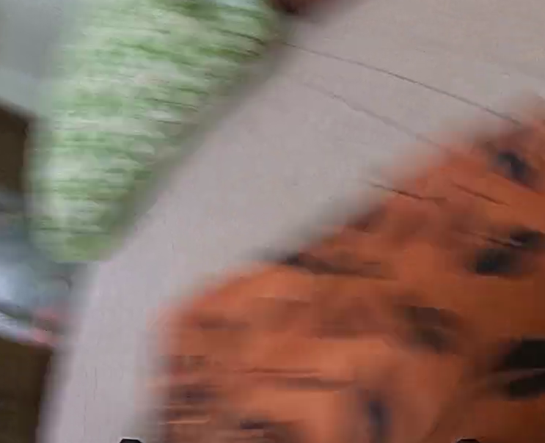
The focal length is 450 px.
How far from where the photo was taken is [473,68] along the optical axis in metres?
0.241

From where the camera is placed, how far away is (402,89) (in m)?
0.286

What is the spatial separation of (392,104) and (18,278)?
1.013 metres

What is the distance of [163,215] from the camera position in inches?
20.53

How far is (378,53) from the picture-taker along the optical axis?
1.074 ft

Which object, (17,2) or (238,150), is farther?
(17,2)

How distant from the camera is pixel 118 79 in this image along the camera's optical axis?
1.653 feet

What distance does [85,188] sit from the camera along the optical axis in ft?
2.000

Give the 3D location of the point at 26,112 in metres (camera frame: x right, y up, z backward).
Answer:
(-0.684, 0.337, -1.119)

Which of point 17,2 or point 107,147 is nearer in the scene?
point 107,147

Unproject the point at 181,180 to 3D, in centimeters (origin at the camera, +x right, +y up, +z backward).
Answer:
(-10.5, 4.9, -51.8)

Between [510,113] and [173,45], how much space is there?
397 millimetres

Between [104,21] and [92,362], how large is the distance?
1.432 ft

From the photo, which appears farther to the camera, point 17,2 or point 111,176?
point 17,2

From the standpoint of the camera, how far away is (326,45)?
406 mm

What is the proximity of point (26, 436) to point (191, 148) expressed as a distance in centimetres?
79.9

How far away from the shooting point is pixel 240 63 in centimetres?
51.1
